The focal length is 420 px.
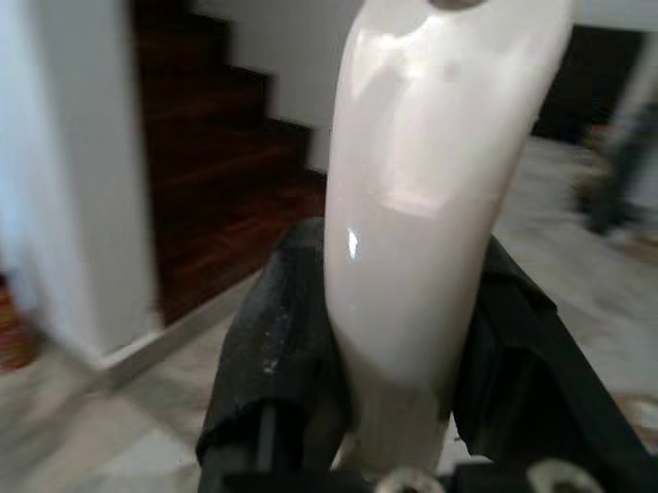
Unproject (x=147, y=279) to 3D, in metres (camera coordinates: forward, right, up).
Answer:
(0.881, -0.387, -0.084)

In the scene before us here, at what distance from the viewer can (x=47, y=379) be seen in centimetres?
89.6

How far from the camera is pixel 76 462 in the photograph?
2.541 feet

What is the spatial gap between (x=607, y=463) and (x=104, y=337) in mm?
947

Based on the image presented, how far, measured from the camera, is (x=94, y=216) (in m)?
0.756

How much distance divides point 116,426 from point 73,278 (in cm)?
30.9

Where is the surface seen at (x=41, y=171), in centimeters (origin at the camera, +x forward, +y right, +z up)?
(76.5, -53.1, 12.8)

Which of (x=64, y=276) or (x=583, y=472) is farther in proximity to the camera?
(x=64, y=276)

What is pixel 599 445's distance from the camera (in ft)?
0.238

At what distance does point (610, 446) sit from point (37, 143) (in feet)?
2.992

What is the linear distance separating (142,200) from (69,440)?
0.483 meters

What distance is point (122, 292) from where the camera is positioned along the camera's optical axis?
2.766 ft

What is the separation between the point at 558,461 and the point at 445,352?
0.038 metres

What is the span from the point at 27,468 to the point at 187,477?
11.20 inches

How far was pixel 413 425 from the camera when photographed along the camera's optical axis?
0.231 ft

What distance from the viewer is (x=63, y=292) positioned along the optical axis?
868mm

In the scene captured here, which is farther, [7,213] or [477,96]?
[7,213]

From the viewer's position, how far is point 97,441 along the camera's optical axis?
806mm

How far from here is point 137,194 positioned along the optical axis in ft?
2.621

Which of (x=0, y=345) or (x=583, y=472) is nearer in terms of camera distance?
(x=583, y=472)

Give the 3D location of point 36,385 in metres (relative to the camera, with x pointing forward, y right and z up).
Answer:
(0.880, -0.622, -0.308)
